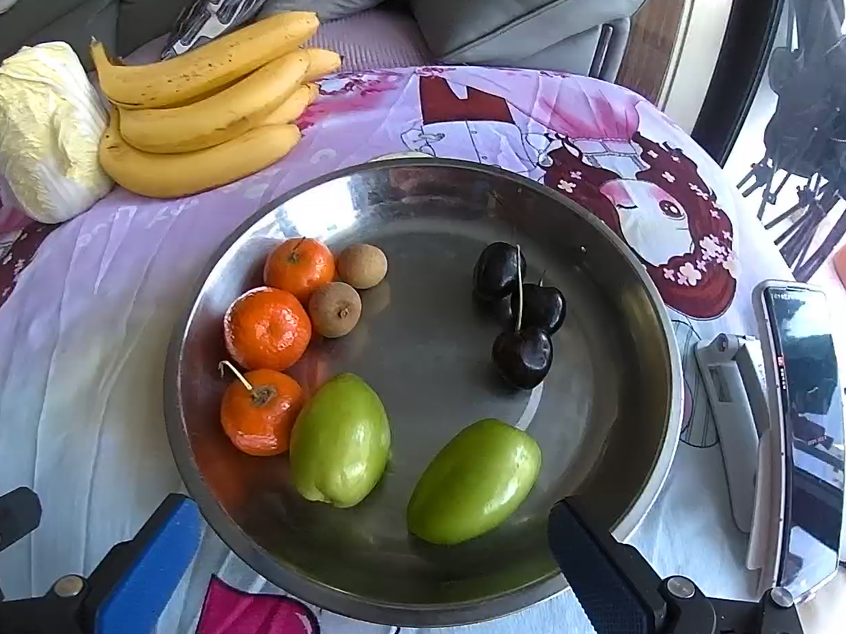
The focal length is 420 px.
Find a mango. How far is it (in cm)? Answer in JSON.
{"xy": [482, 476], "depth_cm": 13.9}
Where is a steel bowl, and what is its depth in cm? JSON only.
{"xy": [603, 418], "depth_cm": 17.3}
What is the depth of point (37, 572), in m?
0.153
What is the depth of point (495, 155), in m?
0.269
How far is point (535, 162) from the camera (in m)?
0.262
